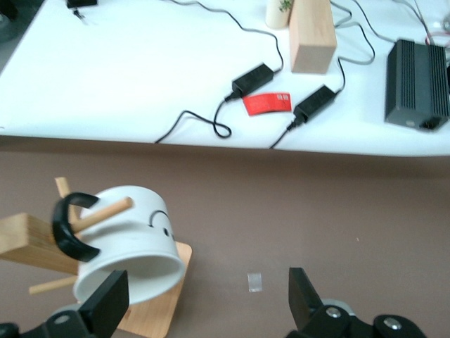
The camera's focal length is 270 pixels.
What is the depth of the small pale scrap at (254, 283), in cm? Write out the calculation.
Real span ≈ 3.1 cm
Edge pixels: (254, 273), (254, 291)
Span in pixels = 291 − 273 = 18 px
Distance from the camera = focal length × real span / span in pixels = 270 × 3.1 / 18 = 46.5 cm
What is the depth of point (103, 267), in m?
0.216
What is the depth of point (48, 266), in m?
0.238
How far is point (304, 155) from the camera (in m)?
0.610
